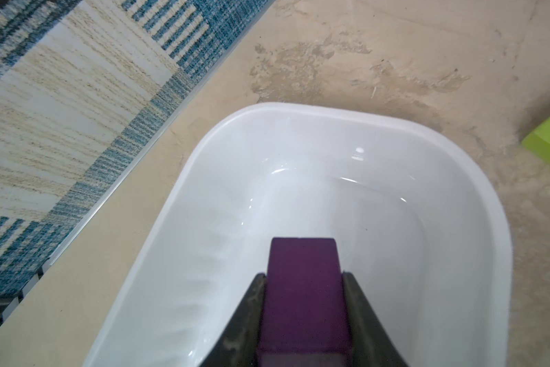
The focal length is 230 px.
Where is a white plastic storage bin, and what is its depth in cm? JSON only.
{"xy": [249, 122], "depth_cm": 15.1}
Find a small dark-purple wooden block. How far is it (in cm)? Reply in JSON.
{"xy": [301, 293], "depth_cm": 8.4}
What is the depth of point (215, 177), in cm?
16.4
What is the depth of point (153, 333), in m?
0.148
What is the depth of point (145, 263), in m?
0.136
